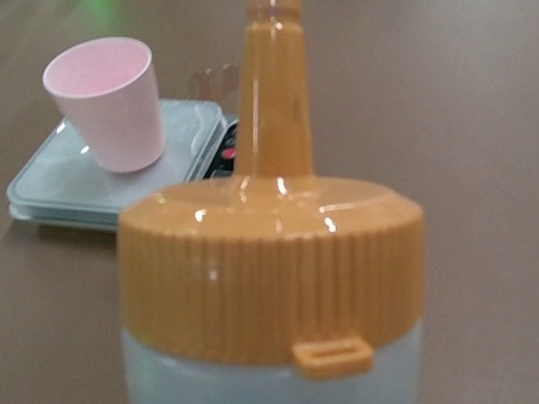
1. Would cropping away the right half of the photo leave the pink cup in it?
Yes
2. Which of the two gets the smaller horizontal pixel coordinate, the pink cup or the bottle located at [275, 275]?
The pink cup
